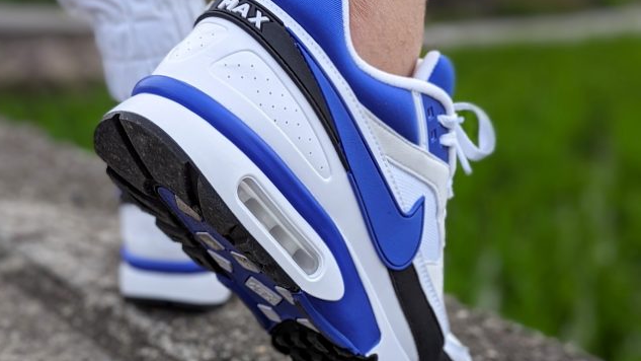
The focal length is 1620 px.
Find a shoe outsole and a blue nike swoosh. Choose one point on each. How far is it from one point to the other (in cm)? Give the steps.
Shoe outsole: pixel (216, 220), depth ≈ 78.3 cm
Blue nike swoosh: pixel (372, 186), depth ≈ 81.7 cm
Difference across the image ≈ 8.1 cm
Depth difference = 81.7 − 78.3 = 3.4 cm
Total distance = √(difference across the image² + depth difference²) = √(8.1² + 3.4²) = 8.8 cm
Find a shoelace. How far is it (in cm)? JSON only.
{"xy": [463, 139], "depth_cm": 86.2}
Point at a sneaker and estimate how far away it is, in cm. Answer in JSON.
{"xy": [310, 183], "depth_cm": 79.9}
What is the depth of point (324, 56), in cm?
79.5
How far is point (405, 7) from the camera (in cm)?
81.6
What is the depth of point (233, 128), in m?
0.78
